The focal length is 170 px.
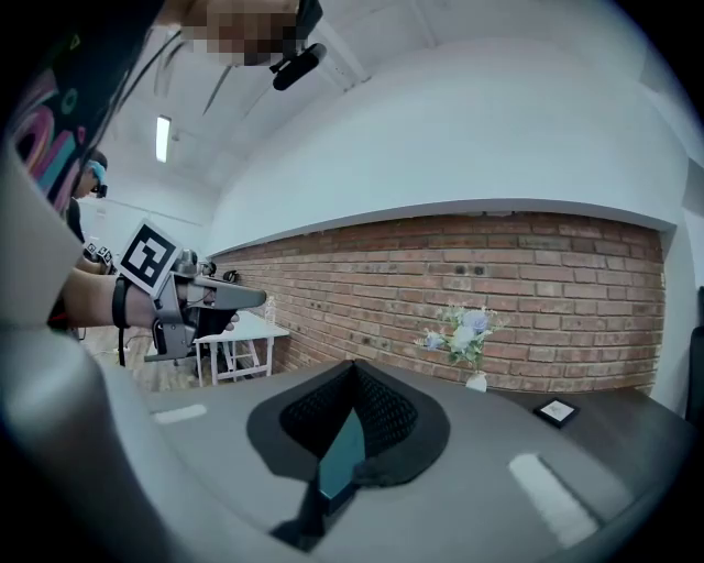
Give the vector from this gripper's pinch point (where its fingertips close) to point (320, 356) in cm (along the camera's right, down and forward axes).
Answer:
(-18.1, 39.7, 77.1)

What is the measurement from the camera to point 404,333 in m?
0.649

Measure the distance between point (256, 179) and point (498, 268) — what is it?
2.240 metres

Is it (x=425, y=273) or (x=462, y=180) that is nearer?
(x=462, y=180)

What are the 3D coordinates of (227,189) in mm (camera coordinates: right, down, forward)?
(-2532, -1760, 2607)

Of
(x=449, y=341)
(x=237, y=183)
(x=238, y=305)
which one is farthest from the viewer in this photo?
(x=237, y=183)

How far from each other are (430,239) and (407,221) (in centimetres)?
13.6

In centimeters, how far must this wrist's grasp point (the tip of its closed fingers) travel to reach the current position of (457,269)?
61.7

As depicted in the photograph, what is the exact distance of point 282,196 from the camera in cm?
112.5

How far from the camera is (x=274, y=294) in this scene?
1214mm

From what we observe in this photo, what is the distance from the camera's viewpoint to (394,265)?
715 mm

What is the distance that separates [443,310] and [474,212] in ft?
1.320

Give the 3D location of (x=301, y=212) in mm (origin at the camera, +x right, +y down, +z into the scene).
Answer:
(-313, -392, 939)

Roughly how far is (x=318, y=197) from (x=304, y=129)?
976 mm

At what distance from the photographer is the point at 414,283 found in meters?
0.657

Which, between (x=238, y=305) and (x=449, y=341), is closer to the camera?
(x=238, y=305)

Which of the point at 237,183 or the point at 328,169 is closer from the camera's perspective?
the point at 328,169

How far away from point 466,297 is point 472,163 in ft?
1.607

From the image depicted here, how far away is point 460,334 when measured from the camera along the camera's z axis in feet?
1.135

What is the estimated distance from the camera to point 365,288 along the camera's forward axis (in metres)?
0.779

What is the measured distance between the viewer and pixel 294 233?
3.444 ft

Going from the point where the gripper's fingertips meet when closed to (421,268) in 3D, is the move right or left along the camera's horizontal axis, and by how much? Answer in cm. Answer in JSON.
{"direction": "right", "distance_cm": 28.5}

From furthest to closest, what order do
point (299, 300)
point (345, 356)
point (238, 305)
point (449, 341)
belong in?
point (299, 300) → point (345, 356) → point (449, 341) → point (238, 305)

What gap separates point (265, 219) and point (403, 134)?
3.760 ft

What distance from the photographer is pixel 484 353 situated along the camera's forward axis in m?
0.471

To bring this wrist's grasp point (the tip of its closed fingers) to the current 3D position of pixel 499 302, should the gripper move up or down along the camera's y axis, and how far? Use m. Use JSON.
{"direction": "down", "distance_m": 0.037}

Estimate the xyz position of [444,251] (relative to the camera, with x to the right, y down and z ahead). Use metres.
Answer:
(0.360, -0.104, 0.602)
